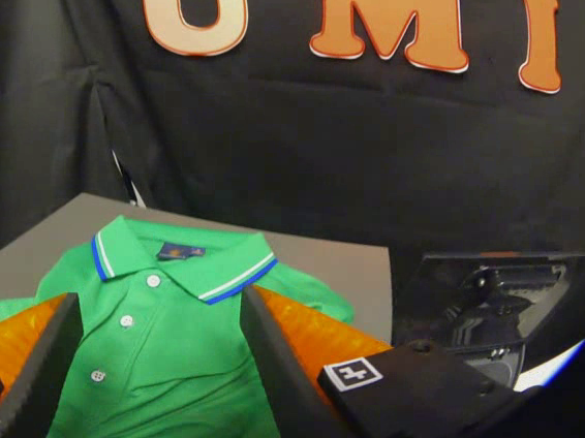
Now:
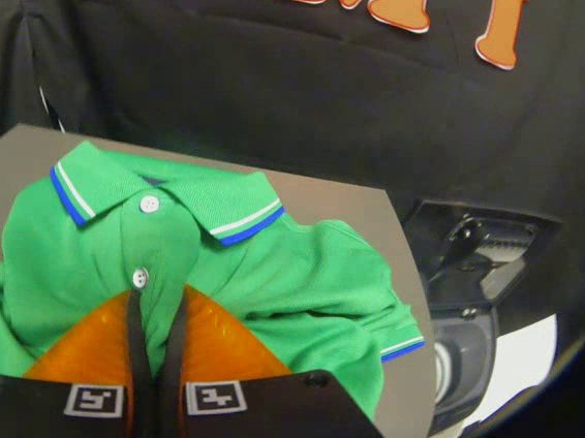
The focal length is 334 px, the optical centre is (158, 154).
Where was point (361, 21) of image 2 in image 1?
[400, 69]
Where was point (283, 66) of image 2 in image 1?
[332, 122]
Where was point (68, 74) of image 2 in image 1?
[139, 137]
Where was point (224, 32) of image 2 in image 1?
[275, 94]
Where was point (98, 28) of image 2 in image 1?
[162, 95]
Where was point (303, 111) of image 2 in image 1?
[355, 164]
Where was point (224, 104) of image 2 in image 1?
[281, 162]
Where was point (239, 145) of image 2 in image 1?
[297, 199]
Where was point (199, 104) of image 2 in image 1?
[259, 163]
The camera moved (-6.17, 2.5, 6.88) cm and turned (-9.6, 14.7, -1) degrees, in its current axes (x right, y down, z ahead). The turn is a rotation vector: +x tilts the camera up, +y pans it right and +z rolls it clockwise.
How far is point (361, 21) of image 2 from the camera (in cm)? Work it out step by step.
Match in image 1: (400, 69)
Lens distortion: too large to triangulate
Depth by eye ≈ 57.1 cm
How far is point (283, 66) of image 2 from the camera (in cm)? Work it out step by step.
Match in image 1: (332, 122)
Lens distortion: too large to triangulate
Depth by eye ≈ 69.3 cm
